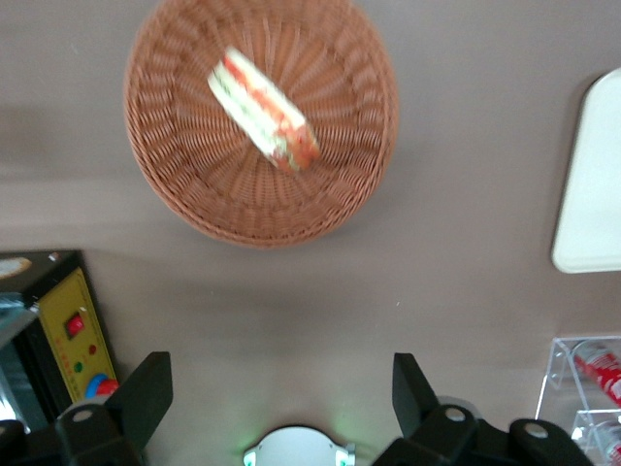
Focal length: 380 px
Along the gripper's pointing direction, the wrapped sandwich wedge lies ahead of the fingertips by 22.5 cm.
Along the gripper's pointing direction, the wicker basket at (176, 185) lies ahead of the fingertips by 29.9 cm.
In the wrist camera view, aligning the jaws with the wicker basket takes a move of 14.9 cm left and 6.6 cm up.
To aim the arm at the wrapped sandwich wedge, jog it 3.4 cm left and 14.1 cm up.
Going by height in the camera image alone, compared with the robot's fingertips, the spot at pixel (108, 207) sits higher.
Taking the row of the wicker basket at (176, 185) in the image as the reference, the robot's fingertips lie below it.
